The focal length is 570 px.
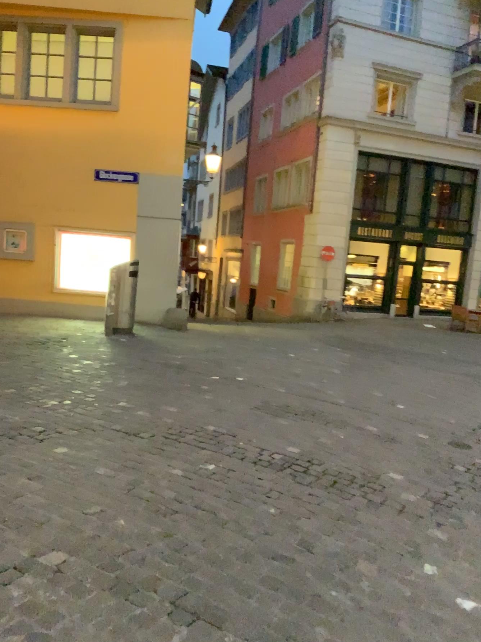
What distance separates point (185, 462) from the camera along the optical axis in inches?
144

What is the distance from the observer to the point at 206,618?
211 centimetres

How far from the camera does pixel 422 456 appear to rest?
163 inches

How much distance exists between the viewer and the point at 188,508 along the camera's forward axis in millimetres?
2977

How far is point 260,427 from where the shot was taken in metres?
4.54

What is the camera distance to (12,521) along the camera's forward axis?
2.72 metres

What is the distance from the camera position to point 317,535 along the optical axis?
2.80 m

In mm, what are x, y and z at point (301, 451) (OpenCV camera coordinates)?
(429, 923, 4044)

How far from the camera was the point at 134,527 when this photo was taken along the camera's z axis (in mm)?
2731

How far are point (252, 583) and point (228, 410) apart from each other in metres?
2.62

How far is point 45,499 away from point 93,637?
1160mm

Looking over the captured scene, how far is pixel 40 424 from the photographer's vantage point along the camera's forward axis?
4.25 metres

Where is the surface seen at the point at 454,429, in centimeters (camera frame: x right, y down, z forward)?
(182, 93, 486)

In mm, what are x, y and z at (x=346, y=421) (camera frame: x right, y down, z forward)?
(906, 860, 4872)

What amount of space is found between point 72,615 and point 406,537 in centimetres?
164

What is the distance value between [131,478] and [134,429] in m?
0.95

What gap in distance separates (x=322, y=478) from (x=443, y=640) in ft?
4.91

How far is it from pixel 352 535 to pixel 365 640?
791 mm
